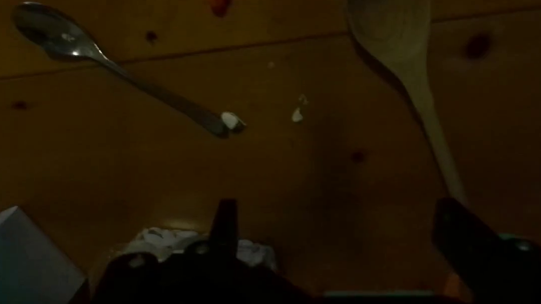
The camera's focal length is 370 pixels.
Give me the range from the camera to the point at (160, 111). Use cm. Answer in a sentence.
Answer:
The point at (160, 111) appears at a camera distance of 31.7 centimeters.
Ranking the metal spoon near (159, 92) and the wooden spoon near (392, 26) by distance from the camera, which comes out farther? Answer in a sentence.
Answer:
Of the metal spoon near (159, 92) and the wooden spoon near (392, 26), the one with the larger depth is the metal spoon.
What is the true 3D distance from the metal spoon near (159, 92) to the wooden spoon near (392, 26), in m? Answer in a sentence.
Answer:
From the metal spoon near (159, 92) to the wooden spoon near (392, 26) it is 0.189 meters.
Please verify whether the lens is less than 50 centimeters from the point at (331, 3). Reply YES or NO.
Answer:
YES
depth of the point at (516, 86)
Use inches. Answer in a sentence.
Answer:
The camera sees the point at (516, 86) at a depth of 11.2 inches.
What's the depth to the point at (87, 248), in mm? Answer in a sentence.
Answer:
The z-distance from the camera to the point at (87, 248) is 395 millimeters.
